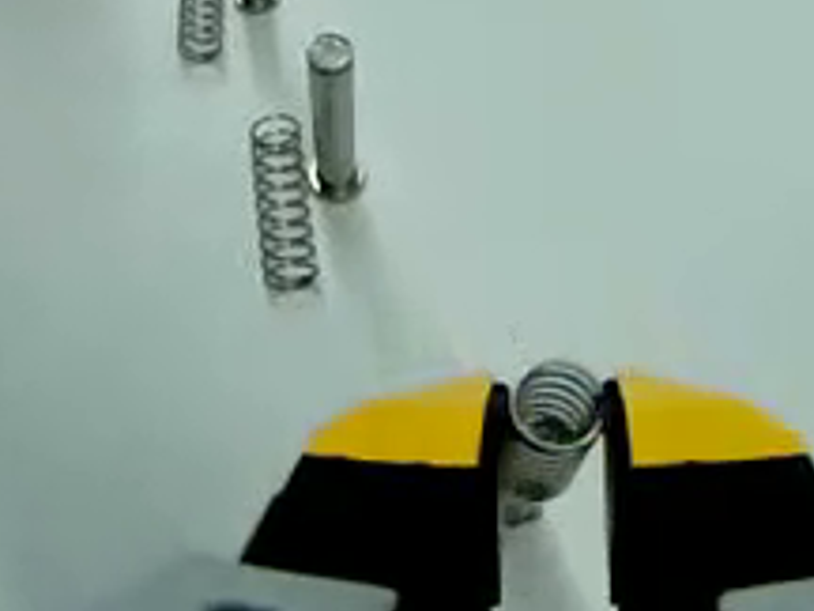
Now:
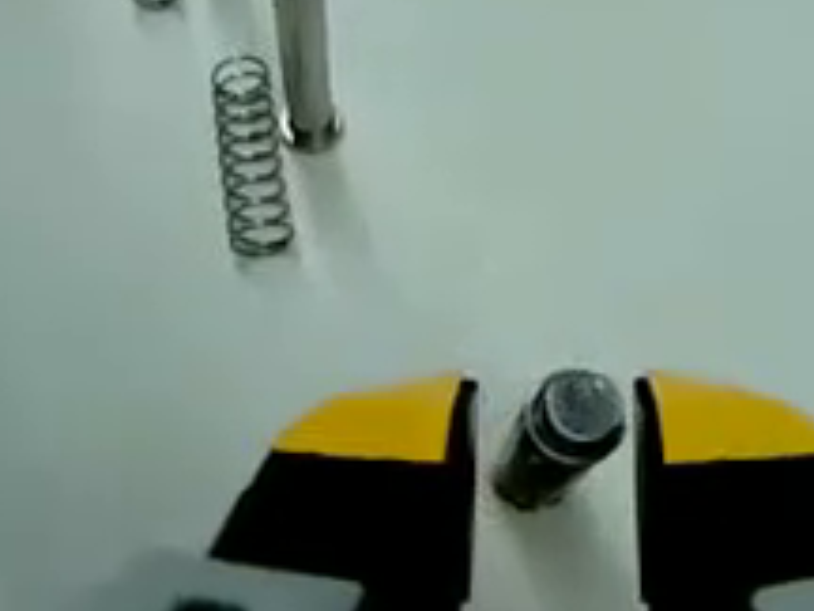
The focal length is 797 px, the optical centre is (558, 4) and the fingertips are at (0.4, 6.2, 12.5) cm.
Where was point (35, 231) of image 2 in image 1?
[89, 262]
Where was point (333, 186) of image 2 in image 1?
[356, 233]
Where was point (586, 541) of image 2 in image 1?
[557, 553]
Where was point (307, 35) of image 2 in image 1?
[336, 109]
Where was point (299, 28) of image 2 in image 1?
[330, 103]
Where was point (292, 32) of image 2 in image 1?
[323, 104]
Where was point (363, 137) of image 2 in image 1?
[385, 183]
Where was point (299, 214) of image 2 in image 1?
[324, 257]
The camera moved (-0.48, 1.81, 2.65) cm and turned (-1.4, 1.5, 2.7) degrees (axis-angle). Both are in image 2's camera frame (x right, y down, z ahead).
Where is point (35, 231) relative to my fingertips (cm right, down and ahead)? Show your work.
Same point in image 1: (89, 262)
Lens distortion: too large to triangulate
Depth ≈ 15.7 cm
Right of the camera ≈ -12.7 cm
Down from the camera ≈ 5.5 cm
From the fingertips = (right, down, depth) - fingertips = (-12.7, 5.5, 15.7) - (0.4, 6.2, 12.5) = (-13.1, -0.7, 3.2) cm
Between the fingers? no
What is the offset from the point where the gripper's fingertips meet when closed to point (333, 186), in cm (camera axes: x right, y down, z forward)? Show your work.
Same point in image 1: (356, 233)
Lens distortion: too large to triangulate
Depth ≈ 18.6 cm
Right of the camera ≈ -5.5 cm
Down from the camera ≈ 4.5 cm
From the fingertips = (right, down, depth) - fingertips = (-5.5, 4.5, 18.6) - (0.4, 6.2, 12.5) = (-5.9, -1.7, 6.1) cm
Between the fingers? no
